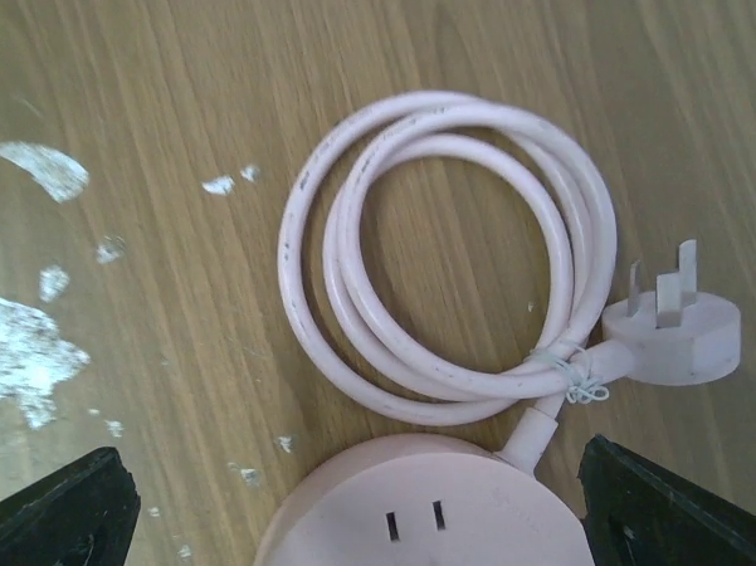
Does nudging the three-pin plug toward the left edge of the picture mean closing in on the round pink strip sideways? yes
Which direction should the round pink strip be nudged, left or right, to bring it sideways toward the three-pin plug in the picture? right
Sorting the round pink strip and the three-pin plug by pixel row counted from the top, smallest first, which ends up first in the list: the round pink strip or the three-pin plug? the three-pin plug
